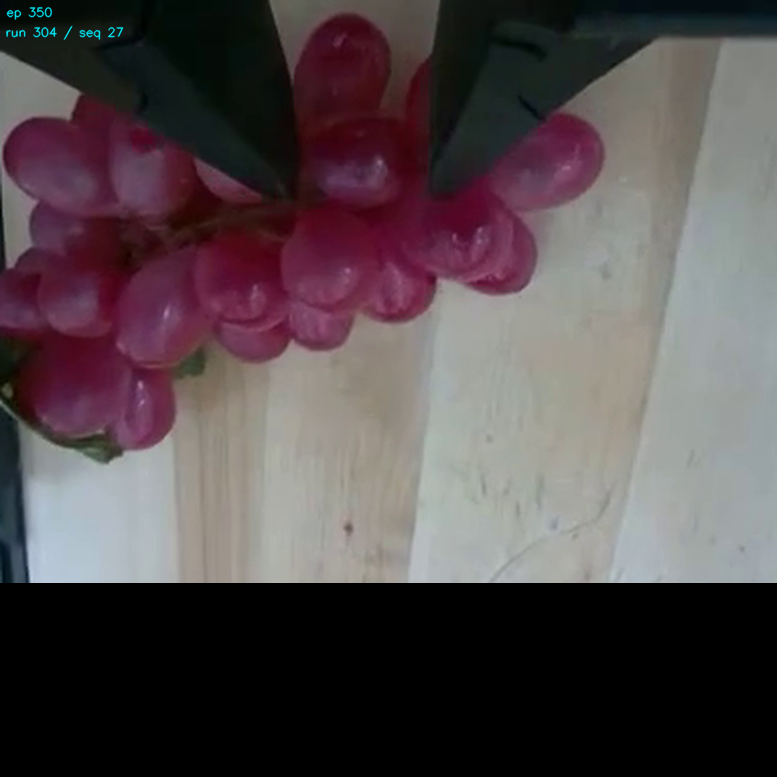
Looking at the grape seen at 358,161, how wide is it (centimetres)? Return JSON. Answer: {"result_cm": 1.6}
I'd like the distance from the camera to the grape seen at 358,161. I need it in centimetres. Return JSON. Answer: {"result_cm": 10.5}
